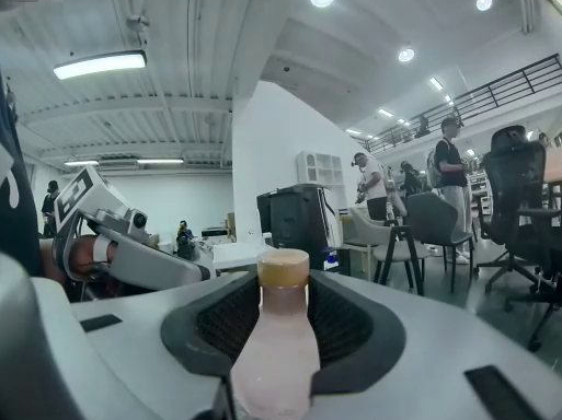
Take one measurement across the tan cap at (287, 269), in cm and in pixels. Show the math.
Real span ≈ 3.2 cm
Edges: (257, 269), (308, 269)
Span in pixels = 308 − 257 = 51 px
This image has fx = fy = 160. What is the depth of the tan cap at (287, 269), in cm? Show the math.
Depth = focal length × real span ÷ span in pixels = 160 × 3.2 ÷ 51 = 10.0 cm
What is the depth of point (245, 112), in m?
2.04
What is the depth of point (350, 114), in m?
6.38
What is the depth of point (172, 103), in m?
2.02
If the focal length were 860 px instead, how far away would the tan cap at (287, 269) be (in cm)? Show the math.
Depth = focal length × real span ÷ span in pixels = 860 × 3.2 ÷ 51 = 54.0 cm
